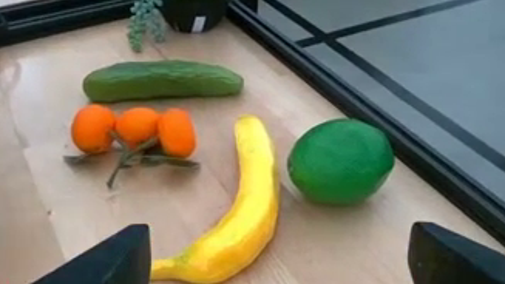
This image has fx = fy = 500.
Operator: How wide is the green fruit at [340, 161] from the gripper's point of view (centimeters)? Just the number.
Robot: 7.5
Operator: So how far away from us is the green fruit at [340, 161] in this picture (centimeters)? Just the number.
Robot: 37.6
